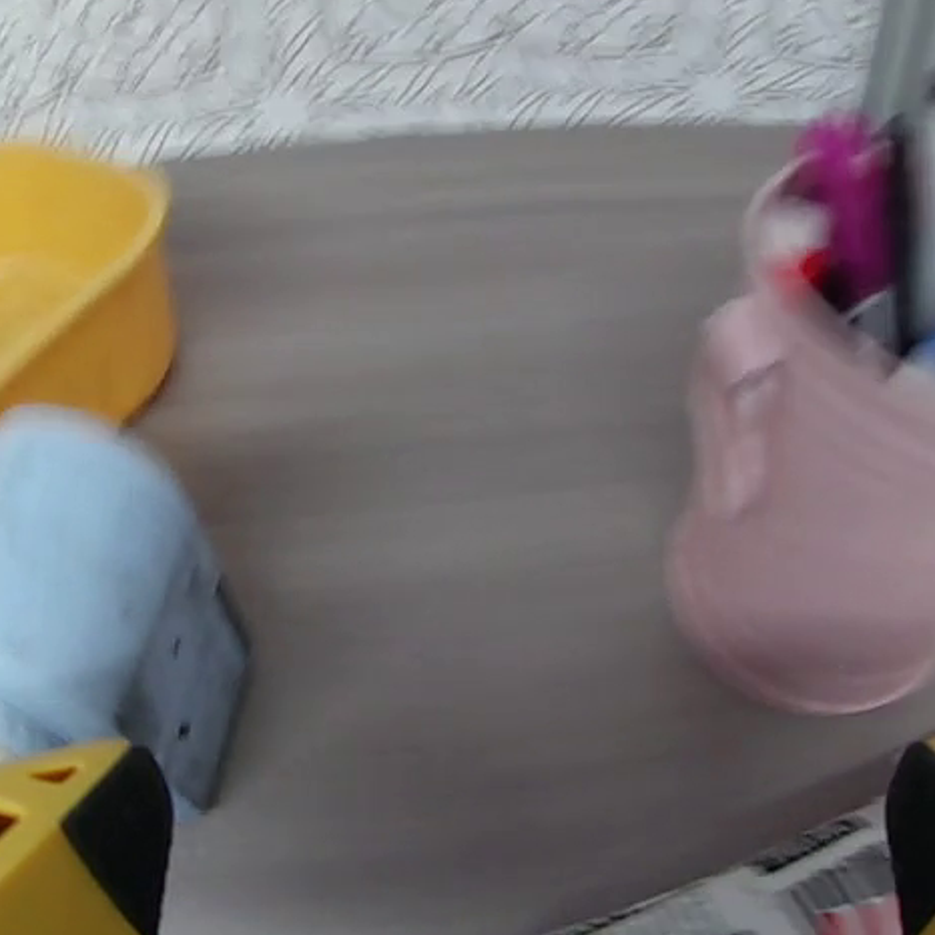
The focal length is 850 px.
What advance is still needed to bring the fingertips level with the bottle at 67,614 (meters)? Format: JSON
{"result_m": 0.037}
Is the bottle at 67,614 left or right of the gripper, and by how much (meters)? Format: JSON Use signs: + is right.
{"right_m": -0.087}
